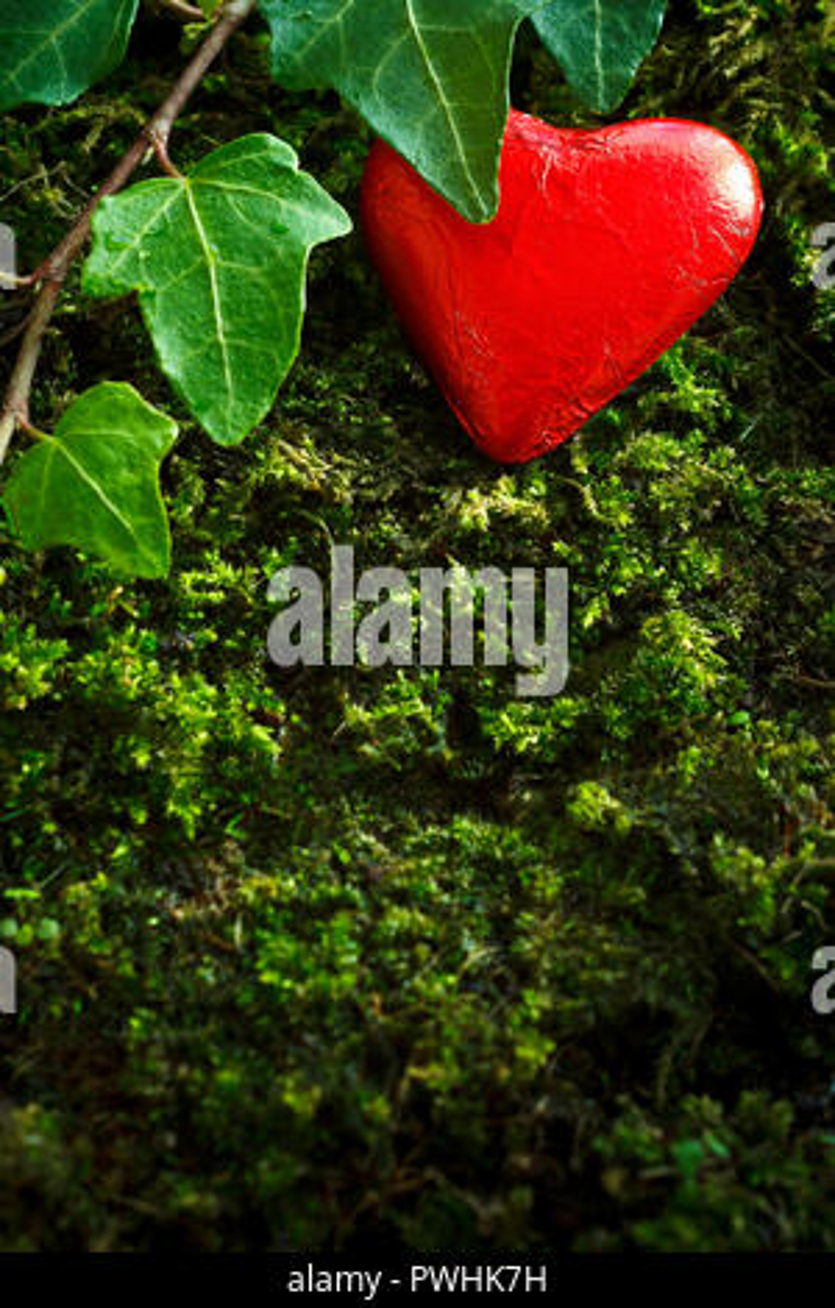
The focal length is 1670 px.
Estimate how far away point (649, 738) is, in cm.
17.6
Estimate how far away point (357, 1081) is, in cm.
15.3
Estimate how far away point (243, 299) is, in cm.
16.8
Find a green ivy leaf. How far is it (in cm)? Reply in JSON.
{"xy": [218, 274], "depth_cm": 16.8}
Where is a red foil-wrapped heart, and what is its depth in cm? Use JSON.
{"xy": [560, 268], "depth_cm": 17.8}
